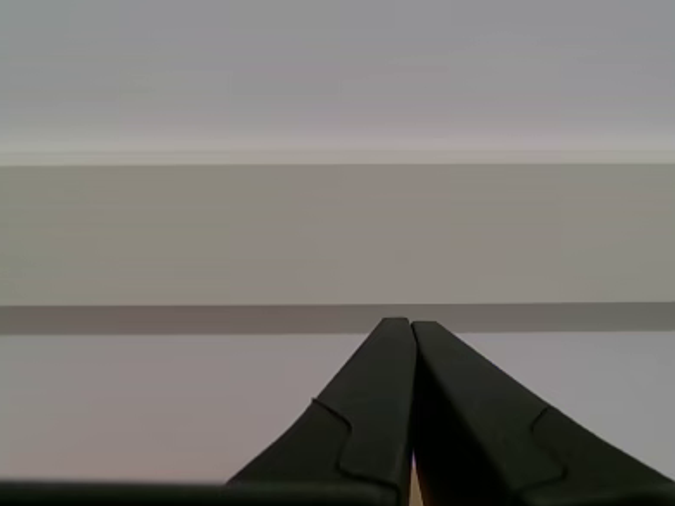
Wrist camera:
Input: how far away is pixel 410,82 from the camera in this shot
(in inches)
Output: 13.9 in
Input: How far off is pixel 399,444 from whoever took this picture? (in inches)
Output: 2.6 in
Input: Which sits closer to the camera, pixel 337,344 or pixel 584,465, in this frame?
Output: Pixel 584,465
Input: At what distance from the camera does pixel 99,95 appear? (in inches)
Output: 14.2 in
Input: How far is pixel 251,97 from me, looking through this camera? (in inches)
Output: 14.1 in
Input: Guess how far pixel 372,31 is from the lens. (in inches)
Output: 13.5 in
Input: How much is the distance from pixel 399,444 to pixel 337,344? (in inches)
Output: 13.8 in
